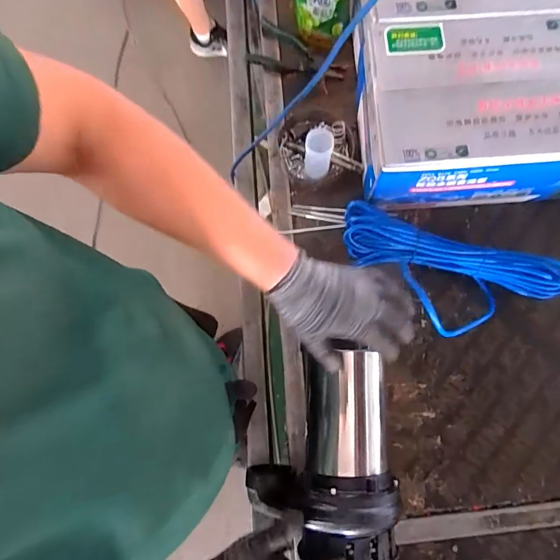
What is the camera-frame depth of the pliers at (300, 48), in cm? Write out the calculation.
Edges: (261, 32), (345, 71)
Physical size across the view ≈ 18.2 cm
Size in pixels = sqrt((345 - 261)^2 + (71 - 32)^2) = 93 px
Focal length ≈ 400 px
Distance from the camera = focal length * physical size / size in pixels = 400 * 18.2 / 93 = 78.3 cm
